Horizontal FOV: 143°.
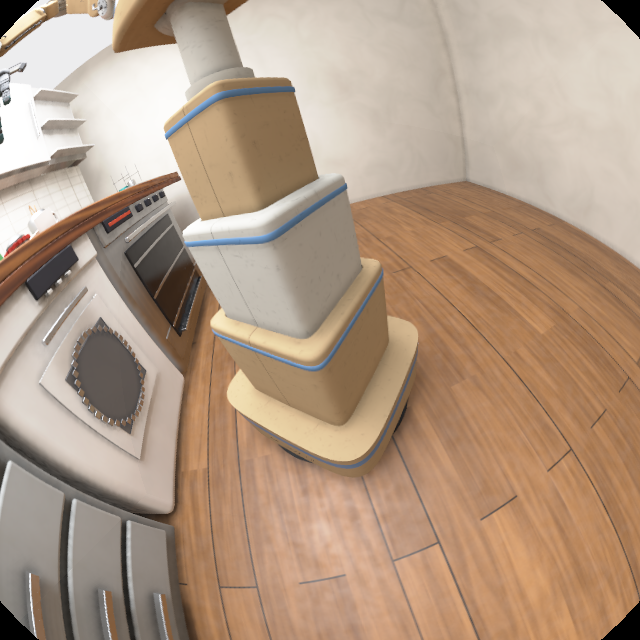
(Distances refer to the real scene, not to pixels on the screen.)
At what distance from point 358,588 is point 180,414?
3.157 ft

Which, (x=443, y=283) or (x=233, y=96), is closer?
(x=233, y=96)

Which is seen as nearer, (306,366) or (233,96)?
(233,96)

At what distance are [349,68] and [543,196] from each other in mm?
2197

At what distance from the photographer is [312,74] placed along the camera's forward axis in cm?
159.1

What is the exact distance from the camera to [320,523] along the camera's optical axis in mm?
567

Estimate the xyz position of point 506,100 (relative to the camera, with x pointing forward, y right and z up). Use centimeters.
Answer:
(132.6, 178.1, 209.6)

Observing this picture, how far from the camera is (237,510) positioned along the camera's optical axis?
630 mm

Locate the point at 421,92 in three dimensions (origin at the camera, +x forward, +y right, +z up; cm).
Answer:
(181.4, 107.9, 241.8)

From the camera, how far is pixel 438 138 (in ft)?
7.147

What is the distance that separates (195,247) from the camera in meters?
0.437

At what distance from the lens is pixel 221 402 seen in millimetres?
983

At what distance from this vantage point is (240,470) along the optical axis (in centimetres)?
74.0

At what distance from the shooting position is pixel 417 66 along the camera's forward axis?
5.273 ft

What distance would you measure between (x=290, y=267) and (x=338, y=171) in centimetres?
236.9

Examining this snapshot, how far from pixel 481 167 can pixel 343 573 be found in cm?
350.0

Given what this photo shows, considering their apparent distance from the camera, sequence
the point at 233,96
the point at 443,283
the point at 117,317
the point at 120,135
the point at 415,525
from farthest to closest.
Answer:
the point at 120,135
the point at 443,283
the point at 117,317
the point at 415,525
the point at 233,96

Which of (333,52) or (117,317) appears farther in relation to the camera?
(333,52)

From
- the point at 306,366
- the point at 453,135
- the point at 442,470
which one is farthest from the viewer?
the point at 453,135

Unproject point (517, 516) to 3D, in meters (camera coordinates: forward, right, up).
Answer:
(0.405, 0.544, -0.542)

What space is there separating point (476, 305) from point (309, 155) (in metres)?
1.003

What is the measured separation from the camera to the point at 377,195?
2.507 meters

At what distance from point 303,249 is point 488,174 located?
119.40 inches
